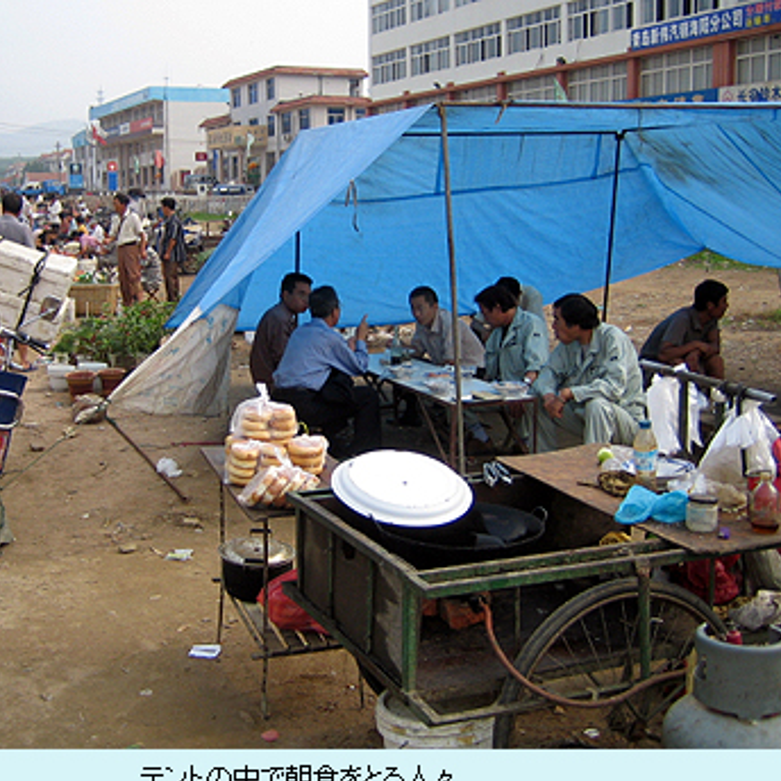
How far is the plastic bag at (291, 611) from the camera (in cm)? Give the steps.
Endpoints: (290, 569), (323, 635)
Physical size ≈ 30.1 cm
Size in pixels = sqrt((323 - 290)^2 + (635 - 569)^2) = 74 px
Focal length ≈ 890 px
Depth = focal length * physical size / size in pixels = 890 * 30.1 / 74 = 362.0 cm
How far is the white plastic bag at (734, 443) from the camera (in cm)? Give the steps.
Endpoints: (744, 400), (743, 484)
Physical size ≈ 28.8 cm
Size in pixels = sqrt((744 - 743)^2 + (484 - 400)^2) = 84 px
Depth = focal length * physical size / size in pixels = 890 * 28.8 / 84 = 305.1 cm
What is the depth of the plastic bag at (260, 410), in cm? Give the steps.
Endpoints: (229, 423), (299, 423)
Physical size ≈ 29.8 cm
Size in pixels = 299 - 229 = 70 px
Depth = focal length * physical size / size in pixels = 890 * 29.8 / 70 = 378.9 cm
